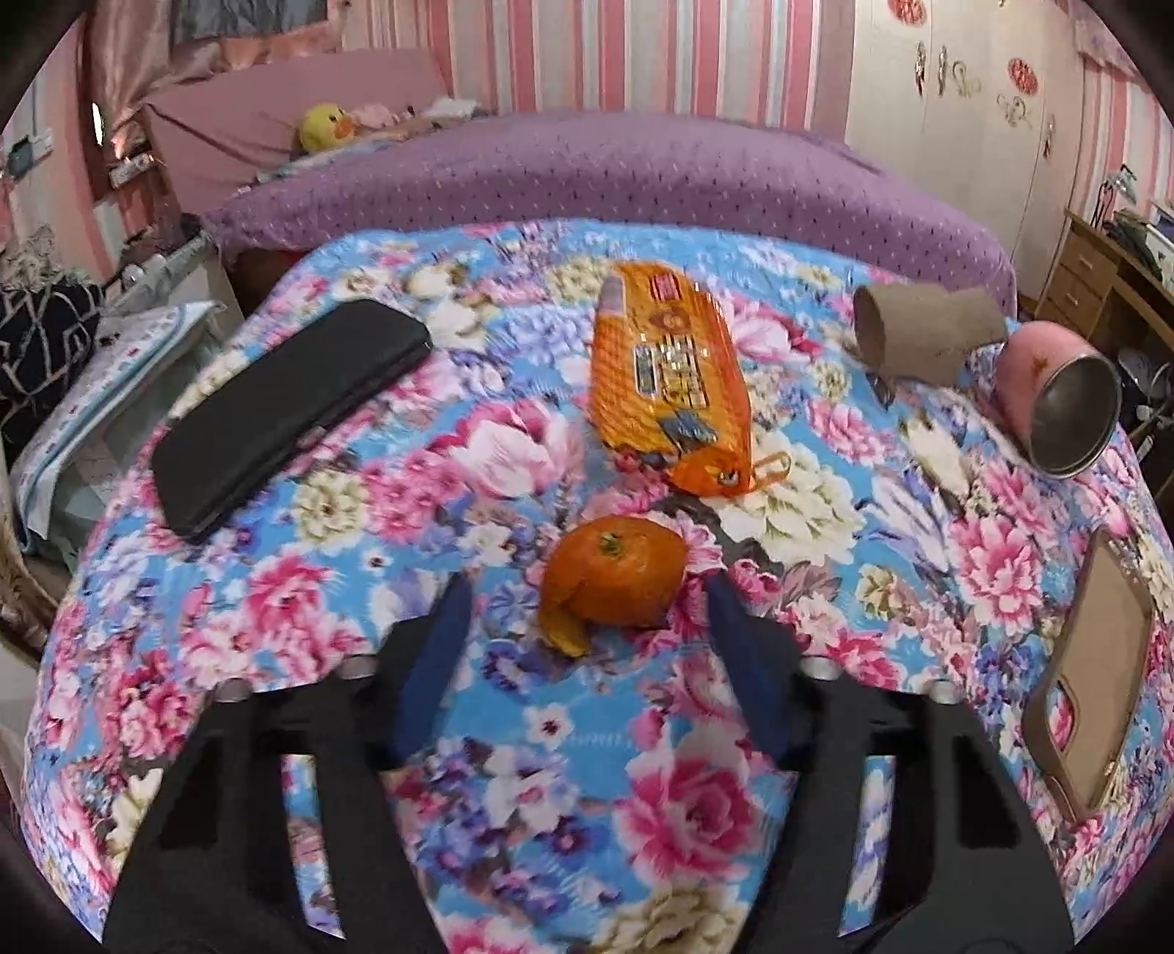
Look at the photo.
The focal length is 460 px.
**Turn the picture a quarter turn clockwise: would the orange peel be below or above the cardboard tube?**
above

**If I put my fingers on the left side of the cardboard tube, from the camera's view, are they between the cardboard tube and the black phone?**
yes

**If a robot told to pick up whichever of the black phone or the orange peel is on the left grabbed the wrong one, which did it grab?**
the orange peel

**To crop the orange peel out of the photo while keeping the cardboard tube, which edge should you trim from: top or bottom?**
bottom

